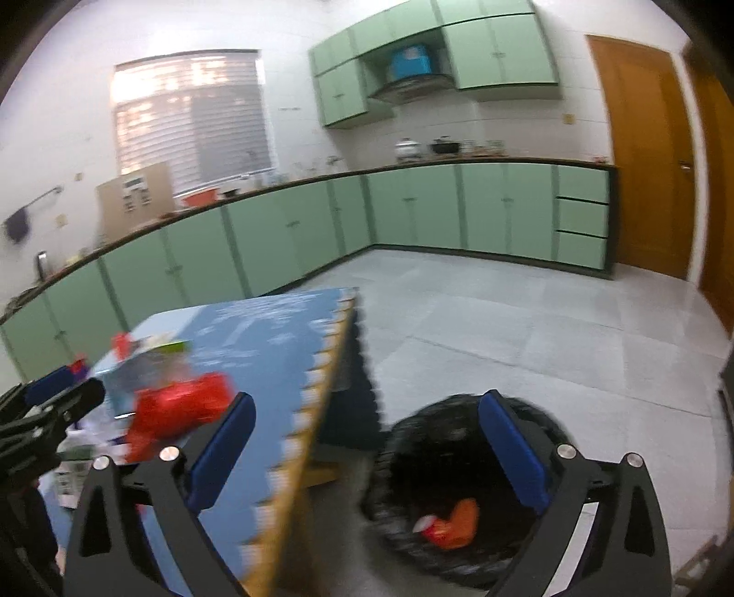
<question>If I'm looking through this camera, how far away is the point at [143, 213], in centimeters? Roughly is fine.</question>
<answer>Depth: 132cm.</answer>
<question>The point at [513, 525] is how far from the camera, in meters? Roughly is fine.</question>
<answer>Around 0.35m.</answer>
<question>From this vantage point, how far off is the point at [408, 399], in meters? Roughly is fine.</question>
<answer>Close to 0.94m.</answer>
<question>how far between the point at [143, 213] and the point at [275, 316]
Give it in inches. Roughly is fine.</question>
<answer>67in</answer>
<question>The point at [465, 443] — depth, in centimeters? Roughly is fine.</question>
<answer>Close to 47cm.</answer>
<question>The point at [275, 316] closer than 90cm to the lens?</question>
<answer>yes</answer>
